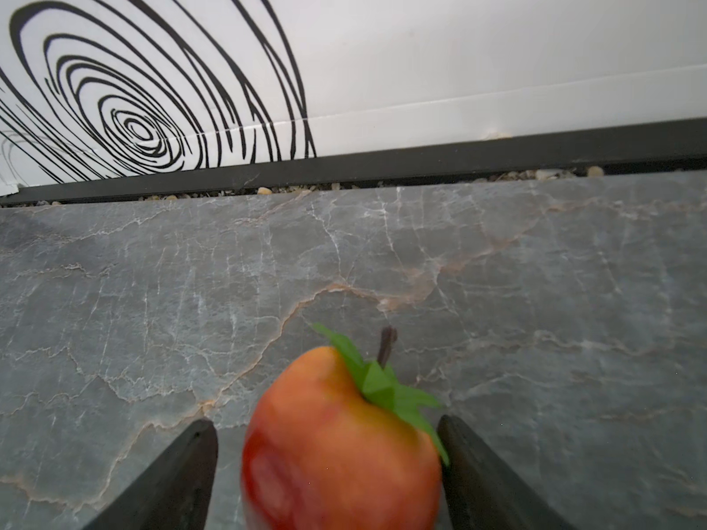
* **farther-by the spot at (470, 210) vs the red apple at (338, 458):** 70 mm.
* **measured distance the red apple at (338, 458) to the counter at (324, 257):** 94 mm.
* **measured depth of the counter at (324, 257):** 154 mm.
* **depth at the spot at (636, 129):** 156 mm.
